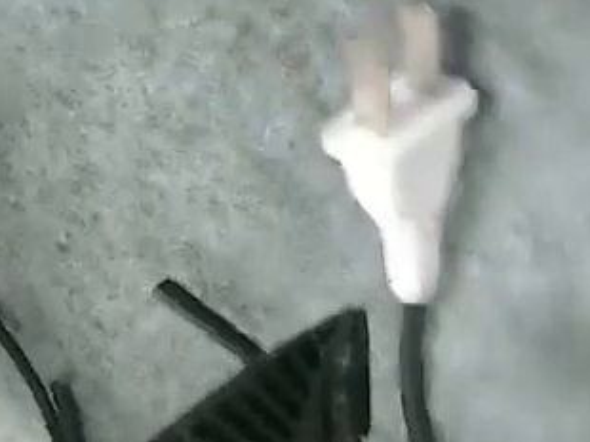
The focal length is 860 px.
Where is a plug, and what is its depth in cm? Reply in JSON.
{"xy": [394, 141], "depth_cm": 15.8}
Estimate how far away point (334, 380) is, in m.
0.12
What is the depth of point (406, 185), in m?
0.16
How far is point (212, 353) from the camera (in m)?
0.21
